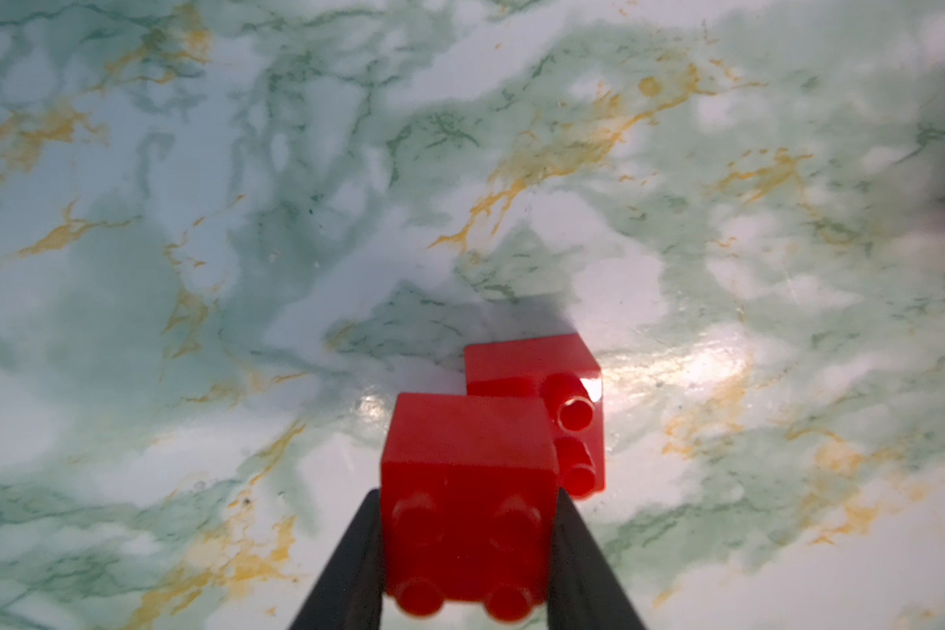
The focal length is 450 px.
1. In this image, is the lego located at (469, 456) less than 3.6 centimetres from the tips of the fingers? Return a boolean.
true
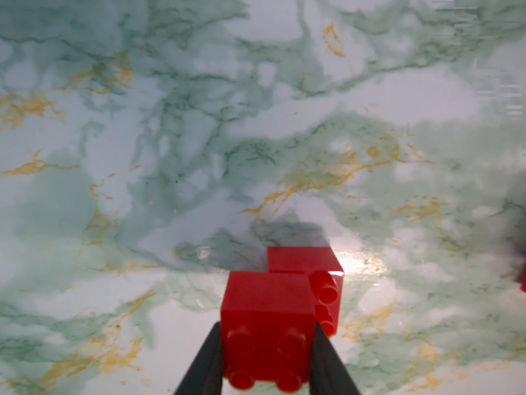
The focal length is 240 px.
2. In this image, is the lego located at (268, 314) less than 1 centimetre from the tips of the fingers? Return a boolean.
false
